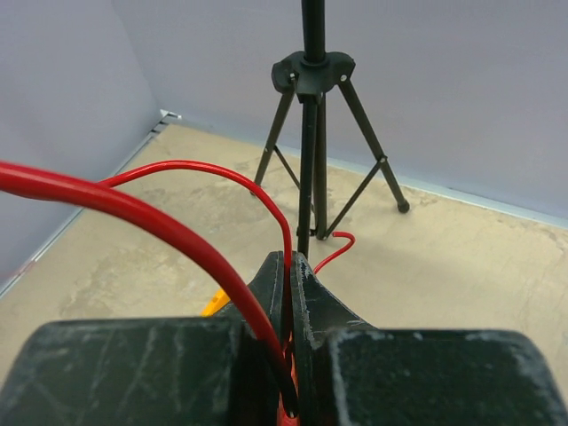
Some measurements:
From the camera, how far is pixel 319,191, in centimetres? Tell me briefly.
Roughly 43.9 centimeters from the viewpoint.
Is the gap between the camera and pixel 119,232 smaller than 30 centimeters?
No
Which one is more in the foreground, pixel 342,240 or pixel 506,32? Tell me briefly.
pixel 506,32
